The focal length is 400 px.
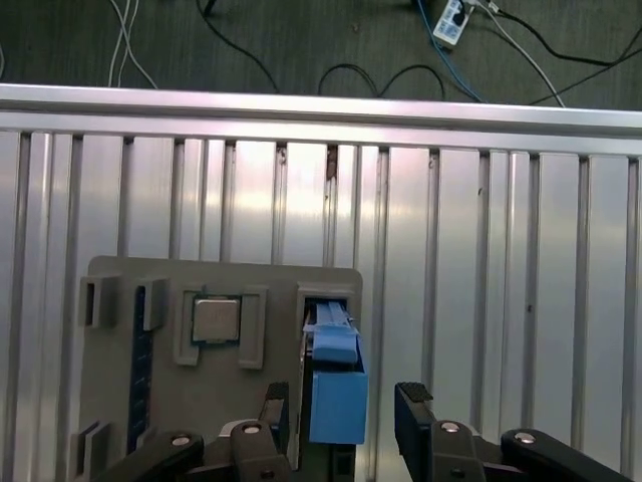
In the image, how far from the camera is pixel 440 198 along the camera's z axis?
311 mm

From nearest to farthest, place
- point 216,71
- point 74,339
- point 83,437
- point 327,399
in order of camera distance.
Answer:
point 327,399
point 83,437
point 74,339
point 216,71

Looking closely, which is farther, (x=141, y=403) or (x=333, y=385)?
(x=141, y=403)

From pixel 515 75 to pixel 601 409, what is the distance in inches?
44.42

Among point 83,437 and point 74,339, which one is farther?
point 74,339

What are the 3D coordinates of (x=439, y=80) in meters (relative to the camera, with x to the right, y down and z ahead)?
(0.356, -0.484, 1.164)

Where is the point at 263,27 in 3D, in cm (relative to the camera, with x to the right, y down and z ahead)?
(-16.2, -63.9, 116.0)

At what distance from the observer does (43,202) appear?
30.8 cm

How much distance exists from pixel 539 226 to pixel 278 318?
0.22m

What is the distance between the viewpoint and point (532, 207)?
31.5 centimetres

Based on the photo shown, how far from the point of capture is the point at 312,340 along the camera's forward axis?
0.532 ft

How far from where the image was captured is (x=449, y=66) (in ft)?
3.82

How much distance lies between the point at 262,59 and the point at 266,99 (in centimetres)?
95.9

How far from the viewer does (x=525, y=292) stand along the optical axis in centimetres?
31.5

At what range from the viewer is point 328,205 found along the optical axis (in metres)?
0.32

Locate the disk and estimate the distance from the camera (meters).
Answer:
[336,393], 0.148 meters

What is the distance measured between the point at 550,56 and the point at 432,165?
116.2 cm

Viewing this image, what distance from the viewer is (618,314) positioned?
310 mm
